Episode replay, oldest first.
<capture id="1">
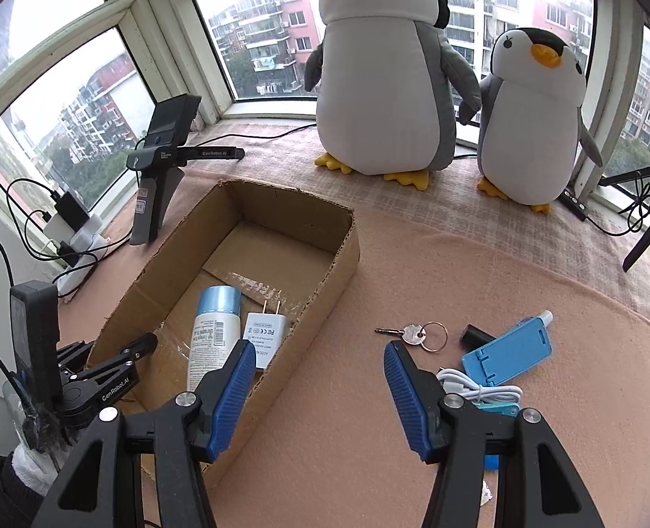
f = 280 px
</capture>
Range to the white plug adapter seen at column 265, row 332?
0.202 m
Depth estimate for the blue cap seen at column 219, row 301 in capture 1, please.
0.219 m
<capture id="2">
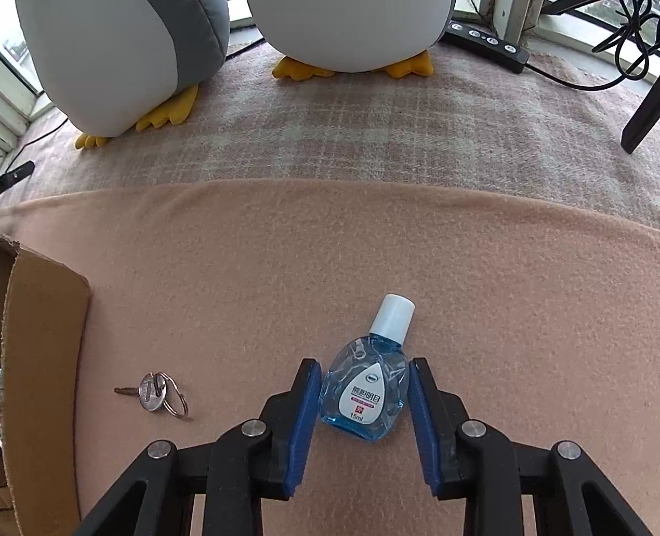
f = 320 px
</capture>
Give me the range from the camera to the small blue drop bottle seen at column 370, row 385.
0.102 m
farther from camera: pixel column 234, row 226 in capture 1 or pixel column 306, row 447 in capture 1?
Pixel column 234, row 226 in capture 1
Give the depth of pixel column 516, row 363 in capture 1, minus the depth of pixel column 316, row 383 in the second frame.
0.055 m
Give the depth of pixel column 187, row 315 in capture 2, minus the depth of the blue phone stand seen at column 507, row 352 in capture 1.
-0.026 m
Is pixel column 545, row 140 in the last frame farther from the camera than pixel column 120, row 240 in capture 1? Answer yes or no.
No
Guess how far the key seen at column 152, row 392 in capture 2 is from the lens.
0.131 m
